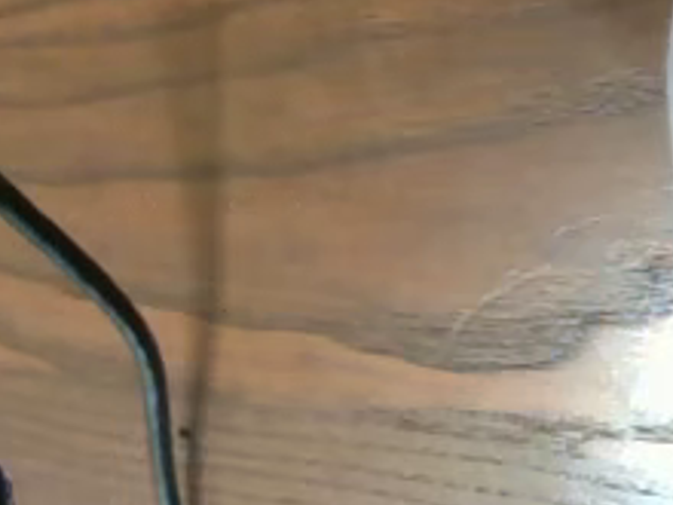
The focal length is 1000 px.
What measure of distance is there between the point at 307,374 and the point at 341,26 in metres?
0.07

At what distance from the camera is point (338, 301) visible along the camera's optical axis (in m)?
0.18

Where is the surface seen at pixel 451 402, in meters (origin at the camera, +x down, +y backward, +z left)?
(0.025, -0.170, -0.020)

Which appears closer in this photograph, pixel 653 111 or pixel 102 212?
pixel 653 111

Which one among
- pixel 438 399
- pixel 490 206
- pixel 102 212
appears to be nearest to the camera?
pixel 490 206

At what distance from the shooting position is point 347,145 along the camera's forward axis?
0.539ft

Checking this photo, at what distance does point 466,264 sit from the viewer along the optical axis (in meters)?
0.16

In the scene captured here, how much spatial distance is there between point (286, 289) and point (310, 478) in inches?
1.61

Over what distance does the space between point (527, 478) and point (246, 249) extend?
6.6cm

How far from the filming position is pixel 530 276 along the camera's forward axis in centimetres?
15.1

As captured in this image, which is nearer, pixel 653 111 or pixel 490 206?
pixel 653 111

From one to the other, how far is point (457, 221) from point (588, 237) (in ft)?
0.07

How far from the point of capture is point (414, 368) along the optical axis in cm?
17.3

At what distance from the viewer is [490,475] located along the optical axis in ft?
0.56

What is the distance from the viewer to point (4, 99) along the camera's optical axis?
22.0cm

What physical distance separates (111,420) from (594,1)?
6.17 inches

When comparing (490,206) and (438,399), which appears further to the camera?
(438,399)

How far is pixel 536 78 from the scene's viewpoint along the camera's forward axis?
137 millimetres

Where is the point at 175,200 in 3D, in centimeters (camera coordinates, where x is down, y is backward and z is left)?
(-1.0, -19.7, 3.0)

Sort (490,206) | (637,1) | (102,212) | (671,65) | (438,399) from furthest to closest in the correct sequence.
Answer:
(102,212) > (438,399) > (490,206) > (637,1) > (671,65)

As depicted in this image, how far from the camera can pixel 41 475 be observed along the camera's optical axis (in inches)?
10.56

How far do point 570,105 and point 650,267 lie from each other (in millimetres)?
26

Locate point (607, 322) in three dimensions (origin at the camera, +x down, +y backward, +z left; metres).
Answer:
(0.011, -0.145, -0.040)
